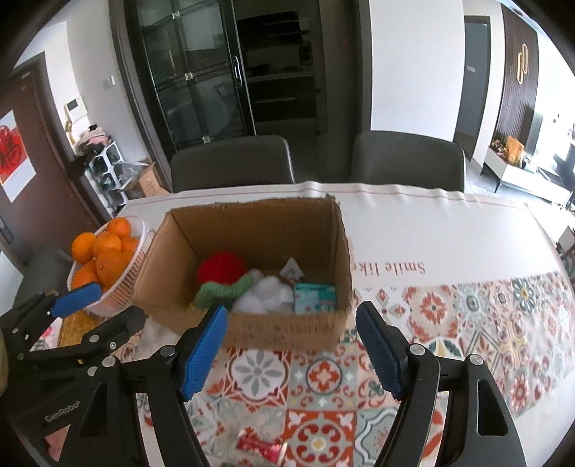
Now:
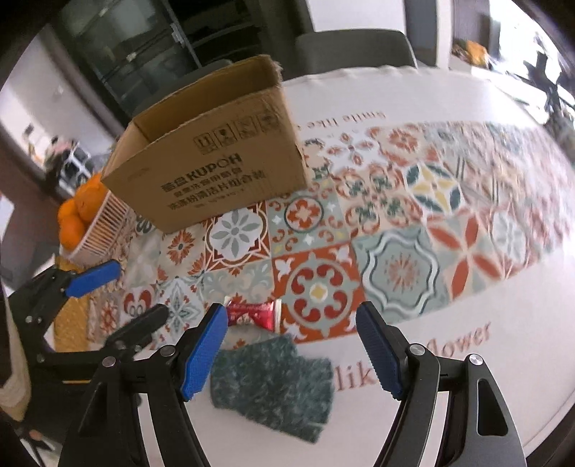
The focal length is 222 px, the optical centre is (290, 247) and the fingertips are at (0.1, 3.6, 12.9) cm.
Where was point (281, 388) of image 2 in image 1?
out of view
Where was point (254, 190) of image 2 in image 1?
[284, 336]
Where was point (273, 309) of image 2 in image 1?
[280, 450]
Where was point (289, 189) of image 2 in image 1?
[317, 346]
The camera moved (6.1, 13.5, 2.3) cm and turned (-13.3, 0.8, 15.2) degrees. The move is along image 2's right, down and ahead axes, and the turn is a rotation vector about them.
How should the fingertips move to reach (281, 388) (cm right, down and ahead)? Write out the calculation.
Same point in image 1: out of view, so can't triangulate
Depth by eye ≈ 16.8 cm
Right of the camera ≈ -0.8 cm
Down from the camera ≈ 12.5 cm
From the fingertips = (right, down, depth) - fingertips = (-0.8, 12.5, 16.8) - (0.1, 3.6, 12.9) = (-0.9, 8.9, 3.9) cm
Is that point where the fingertips would close? no
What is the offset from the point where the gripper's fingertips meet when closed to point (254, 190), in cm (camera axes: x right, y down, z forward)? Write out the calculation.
Same point in image 1: (284, 336)
Lens distortion: too large to triangulate
Depth by eye ≈ 26.8 cm
Right of the camera ≈ -4.5 cm
Down from the camera ≈ -7.2 cm
From the fingertips = (right, down, depth) - fingertips = (-4.5, -7.2, 26.8) - (0.1, 3.6, 12.9) = (-4.6, -10.8, 13.9) cm
Is that point where the fingertips would close? no
